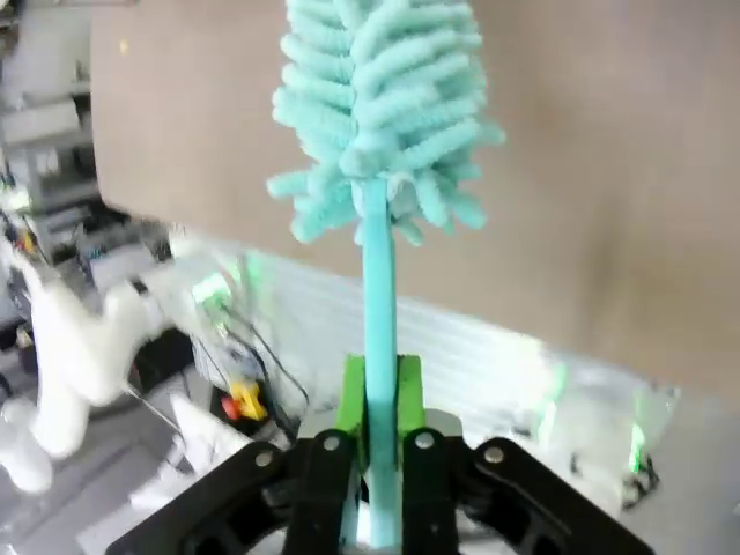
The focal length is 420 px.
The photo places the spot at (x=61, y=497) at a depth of 252.4 cm.
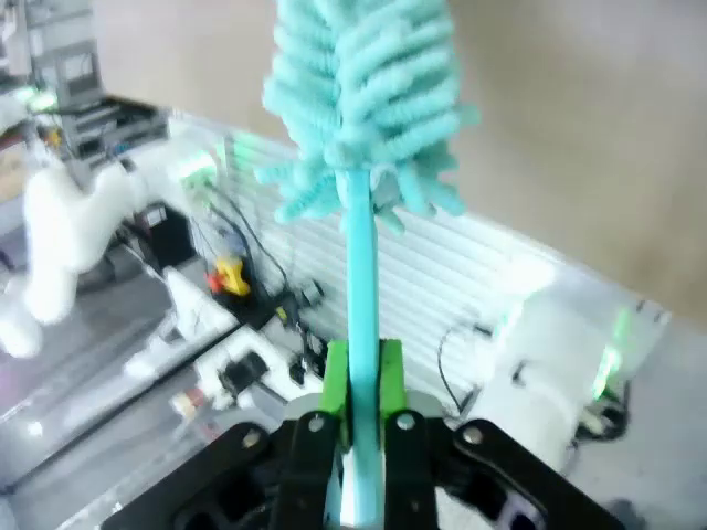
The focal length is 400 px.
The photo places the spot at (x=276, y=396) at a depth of 94.1 cm.
